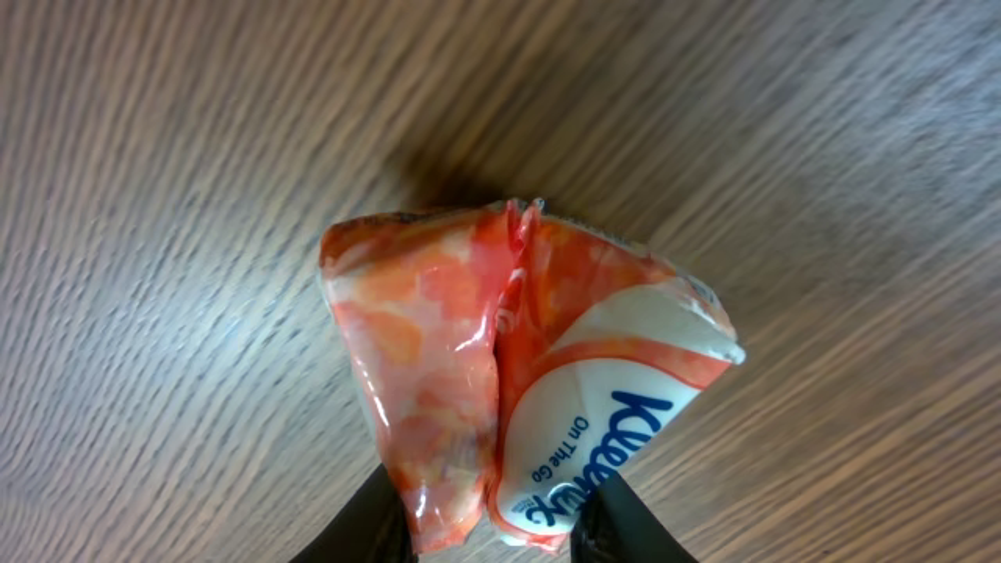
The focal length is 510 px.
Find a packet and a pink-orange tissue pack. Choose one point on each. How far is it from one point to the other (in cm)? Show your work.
Packet: at (617, 338), depth: about 6.9 cm
Pink-orange tissue pack: at (537, 338), depth: about 7.4 cm
Gap across the image: about 1.0 cm
Depth gap = 7.4 - 6.9 = 0.5 cm
Distance = sqrt(gap across the image^2 + depth gap^2) = sqrt(1.0^2 + 0.5^2) = 1.1 cm
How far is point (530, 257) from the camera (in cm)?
7.4
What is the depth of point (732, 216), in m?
0.098
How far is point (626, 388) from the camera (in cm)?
6.9
